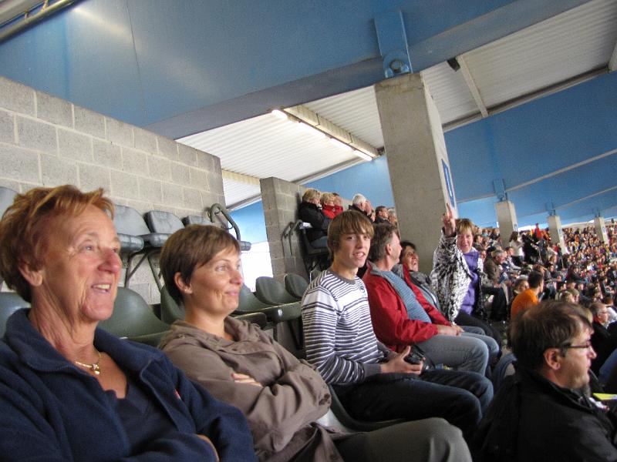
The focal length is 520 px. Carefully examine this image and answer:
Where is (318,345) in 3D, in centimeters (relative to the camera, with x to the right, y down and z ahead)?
(3, 41, 187)

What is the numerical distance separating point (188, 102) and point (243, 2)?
49.6 inches

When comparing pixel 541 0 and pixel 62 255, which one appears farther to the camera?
pixel 541 0

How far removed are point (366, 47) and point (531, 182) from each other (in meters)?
9.15

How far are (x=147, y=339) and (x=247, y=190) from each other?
12.9 meters

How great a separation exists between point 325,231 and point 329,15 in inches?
87.9

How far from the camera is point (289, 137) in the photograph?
1155 centimetres

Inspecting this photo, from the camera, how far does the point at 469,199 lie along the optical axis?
1357 cm

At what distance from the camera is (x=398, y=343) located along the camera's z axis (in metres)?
2.33

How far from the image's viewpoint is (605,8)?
27.4 feet

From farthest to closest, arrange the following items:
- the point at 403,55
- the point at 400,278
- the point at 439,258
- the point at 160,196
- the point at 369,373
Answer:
1. the point at 403,55
2. the point at 160,196
3. the point at 439,258
4. the point at 400,278
5. the point at 369,373

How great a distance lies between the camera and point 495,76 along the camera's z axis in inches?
398

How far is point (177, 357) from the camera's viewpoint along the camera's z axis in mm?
1304

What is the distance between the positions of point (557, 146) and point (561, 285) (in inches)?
127

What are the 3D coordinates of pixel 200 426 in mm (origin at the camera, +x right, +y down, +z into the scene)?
(-229, 413, 1104)

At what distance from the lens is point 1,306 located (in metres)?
1.87

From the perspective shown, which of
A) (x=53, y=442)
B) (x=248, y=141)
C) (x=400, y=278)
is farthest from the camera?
(x=248, y=141)

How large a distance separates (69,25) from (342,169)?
8.65m

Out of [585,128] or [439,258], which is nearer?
[439,258]

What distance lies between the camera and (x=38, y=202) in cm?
104

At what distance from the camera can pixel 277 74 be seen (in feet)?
18.1

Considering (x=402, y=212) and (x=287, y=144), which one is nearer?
(x=402, y=212)

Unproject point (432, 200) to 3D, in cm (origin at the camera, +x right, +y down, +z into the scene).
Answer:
(122, -30, 518)
